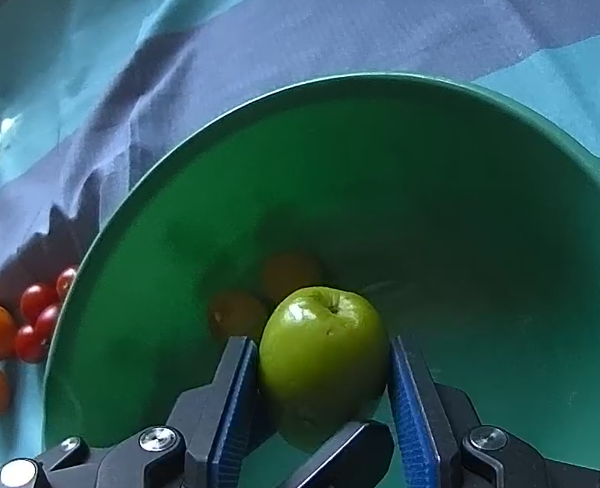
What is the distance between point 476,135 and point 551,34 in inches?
5.08

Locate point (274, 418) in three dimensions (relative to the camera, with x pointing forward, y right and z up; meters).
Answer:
(0.115, -0.007, -0.044)

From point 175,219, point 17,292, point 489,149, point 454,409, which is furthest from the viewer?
point 17,292

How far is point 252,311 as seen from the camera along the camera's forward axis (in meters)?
0.203

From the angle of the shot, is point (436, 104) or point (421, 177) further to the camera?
point (421, 177)

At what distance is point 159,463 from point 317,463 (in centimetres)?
3.4

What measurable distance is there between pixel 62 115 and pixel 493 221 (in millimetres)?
393

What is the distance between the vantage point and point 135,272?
19.1 cm

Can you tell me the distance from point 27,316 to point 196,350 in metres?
0.156

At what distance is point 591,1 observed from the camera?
0.201m

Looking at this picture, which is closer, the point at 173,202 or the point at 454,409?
the point at 454,409

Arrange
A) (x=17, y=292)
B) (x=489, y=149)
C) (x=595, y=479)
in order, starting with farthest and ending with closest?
(x=17, y=292)
(x=489, y=149)
(x=595, y=479)

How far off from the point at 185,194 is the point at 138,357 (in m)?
0.074

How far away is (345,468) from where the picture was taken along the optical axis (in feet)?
0.311

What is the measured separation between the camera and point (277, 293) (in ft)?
0.668

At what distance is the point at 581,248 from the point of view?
0.384 ft

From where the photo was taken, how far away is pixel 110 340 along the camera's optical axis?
18.6 centimetres

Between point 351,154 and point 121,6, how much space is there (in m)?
0.372

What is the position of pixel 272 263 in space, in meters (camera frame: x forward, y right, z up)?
(0.205, -0.012, -0.008)

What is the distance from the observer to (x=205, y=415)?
0.089 meters

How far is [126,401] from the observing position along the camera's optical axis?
0.617 feet

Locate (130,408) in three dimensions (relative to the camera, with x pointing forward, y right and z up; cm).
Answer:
(18.9, -7.3, -7.0)

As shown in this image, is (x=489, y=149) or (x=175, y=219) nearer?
(x=489, y=149)
